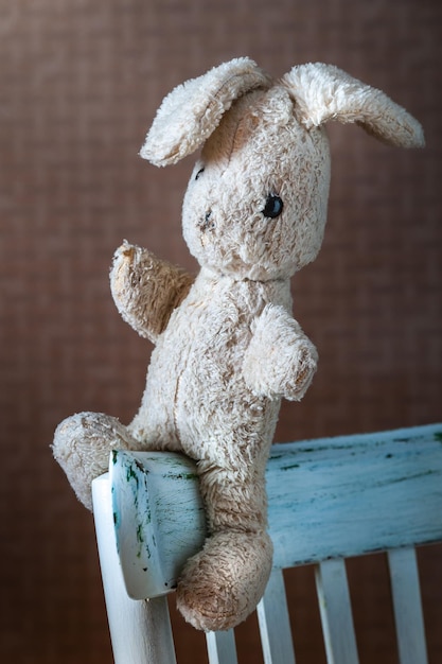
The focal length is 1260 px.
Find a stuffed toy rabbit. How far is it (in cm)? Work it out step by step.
Pixel: (231, 304)
Edges: (180, 610), (295, 67)
Size in the image = √((295 − 180)² + (610 − 67)²) = 555 px
Physical size ≈ 28.0 cm
Distance from the camera = focal length × physical size ÷ size in the image = 1260 × 28.0 ÷ 555 = 63.6 cm
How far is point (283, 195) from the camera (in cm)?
63.5
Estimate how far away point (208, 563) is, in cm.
59.7
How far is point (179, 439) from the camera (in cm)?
63.5
